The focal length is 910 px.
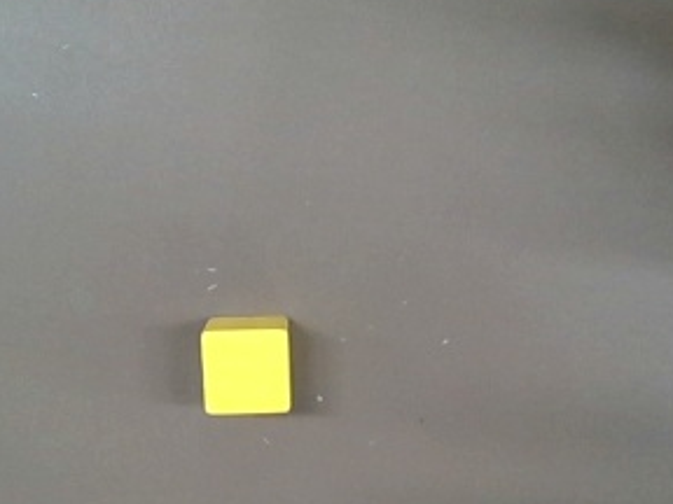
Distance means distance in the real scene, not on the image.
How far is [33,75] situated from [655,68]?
37.1 cm

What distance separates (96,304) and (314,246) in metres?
0.140

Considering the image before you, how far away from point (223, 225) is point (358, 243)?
0.275 ft

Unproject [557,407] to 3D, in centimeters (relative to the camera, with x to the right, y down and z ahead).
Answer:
(13.8, 9.8, 56.9)

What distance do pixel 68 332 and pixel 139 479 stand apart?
0.105 metres

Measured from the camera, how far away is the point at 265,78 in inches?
21.53

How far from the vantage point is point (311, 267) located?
0.558m

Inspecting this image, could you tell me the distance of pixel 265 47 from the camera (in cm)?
54.5

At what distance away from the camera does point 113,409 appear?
0.565m

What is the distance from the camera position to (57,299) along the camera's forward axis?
1.831 ft

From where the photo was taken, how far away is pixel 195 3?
54.2cm

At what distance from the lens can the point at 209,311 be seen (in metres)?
0.560

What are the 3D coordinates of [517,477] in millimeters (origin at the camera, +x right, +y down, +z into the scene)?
(115, 144, 573)

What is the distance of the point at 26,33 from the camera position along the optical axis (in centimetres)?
54.2

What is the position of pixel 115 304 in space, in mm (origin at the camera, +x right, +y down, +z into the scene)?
(-138, 33, 559)

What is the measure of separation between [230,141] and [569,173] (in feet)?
0.674

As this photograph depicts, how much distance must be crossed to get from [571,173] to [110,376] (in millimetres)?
311

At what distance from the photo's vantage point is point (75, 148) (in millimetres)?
549
